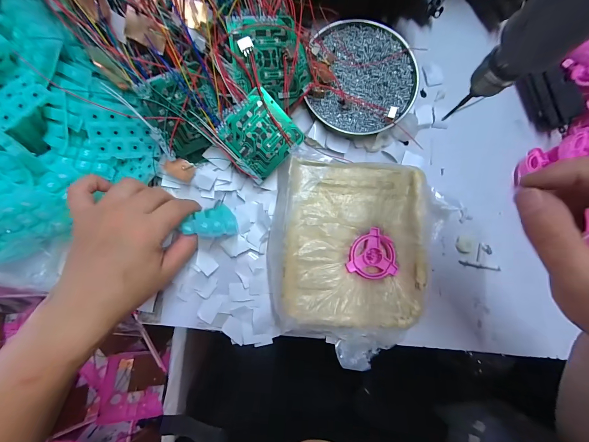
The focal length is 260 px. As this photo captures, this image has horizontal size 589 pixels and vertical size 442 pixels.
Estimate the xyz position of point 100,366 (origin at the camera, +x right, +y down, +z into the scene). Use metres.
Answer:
(-0.432, 0.323, 0.576)

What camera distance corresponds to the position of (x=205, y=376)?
1.327ft

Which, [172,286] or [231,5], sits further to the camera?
[172,286]

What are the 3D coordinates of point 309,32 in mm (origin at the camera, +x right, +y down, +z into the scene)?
(18, -229, 315)

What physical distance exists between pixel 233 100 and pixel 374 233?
8.14 inches

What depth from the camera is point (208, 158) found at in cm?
29.2

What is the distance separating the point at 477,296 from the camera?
0.312 meters

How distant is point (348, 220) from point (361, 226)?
0.016 meters

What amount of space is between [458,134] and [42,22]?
0.443 m

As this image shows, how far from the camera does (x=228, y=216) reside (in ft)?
0.909

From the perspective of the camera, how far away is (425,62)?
1.069 feet

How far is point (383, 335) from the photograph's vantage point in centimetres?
27.9

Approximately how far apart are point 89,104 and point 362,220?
0.295 meters

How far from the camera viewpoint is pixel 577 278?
0.133 meters

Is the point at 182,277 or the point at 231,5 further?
the point at 182,277

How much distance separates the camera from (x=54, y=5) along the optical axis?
0.698ft

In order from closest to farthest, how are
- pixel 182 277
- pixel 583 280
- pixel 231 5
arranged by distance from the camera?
pixel 583 280 < pixel 231 5 < pixel 182 277

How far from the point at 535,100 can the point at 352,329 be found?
0.354 m

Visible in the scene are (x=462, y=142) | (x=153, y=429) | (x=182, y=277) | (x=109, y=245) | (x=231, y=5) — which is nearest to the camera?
(x=109, y=245)

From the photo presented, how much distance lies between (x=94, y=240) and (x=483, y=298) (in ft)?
1.337

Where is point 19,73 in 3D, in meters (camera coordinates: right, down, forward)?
(-0.245, -0.132, 0.231)

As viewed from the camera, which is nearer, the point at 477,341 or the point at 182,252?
the point at 182,252

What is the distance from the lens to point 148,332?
0.552m
